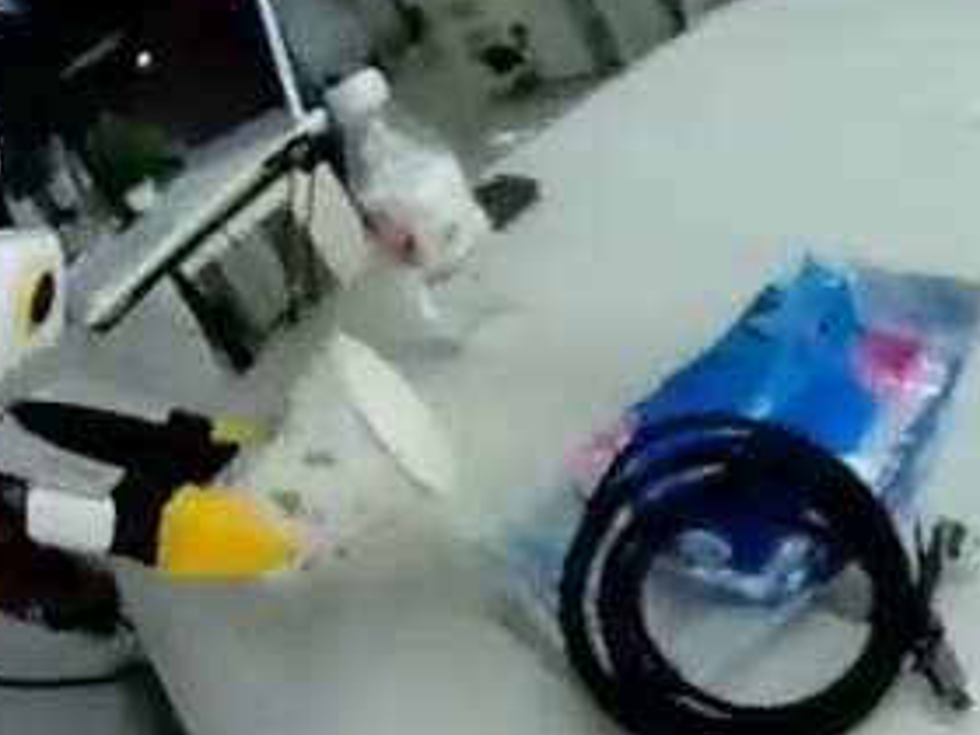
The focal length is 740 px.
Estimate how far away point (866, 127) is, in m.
0.468
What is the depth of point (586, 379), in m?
0.381
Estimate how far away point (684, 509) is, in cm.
23.1
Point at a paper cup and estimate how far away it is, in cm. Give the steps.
Pixel: (355, 463)
Opposite edges: (277, 516), (415, 391)
Size in the image = √((415 − 277)² + (516 − 391)²) = 186 px
Real size ≈ 6.8 cm
Distance from the camera = focal length × real size / size in the image = 740 × 6.8 / 186 = 27.1 cm
